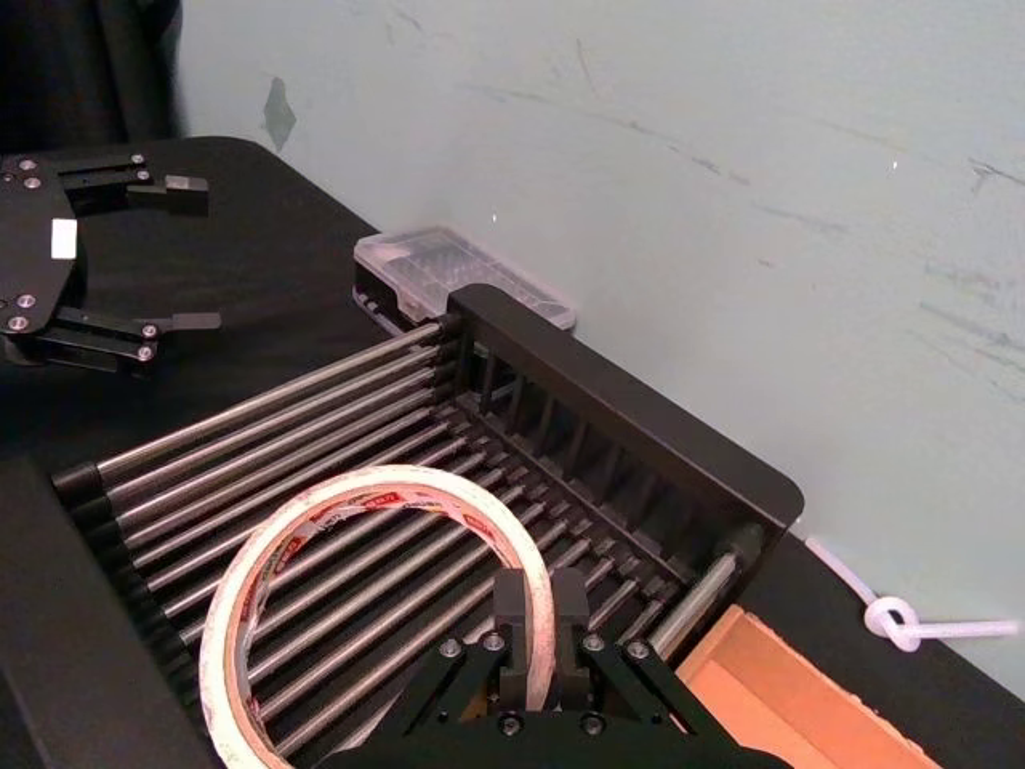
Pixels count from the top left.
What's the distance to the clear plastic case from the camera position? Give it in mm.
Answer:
456 mm
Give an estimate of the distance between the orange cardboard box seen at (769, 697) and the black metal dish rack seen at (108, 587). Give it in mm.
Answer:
273 mm
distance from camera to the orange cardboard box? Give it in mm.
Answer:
288 mm
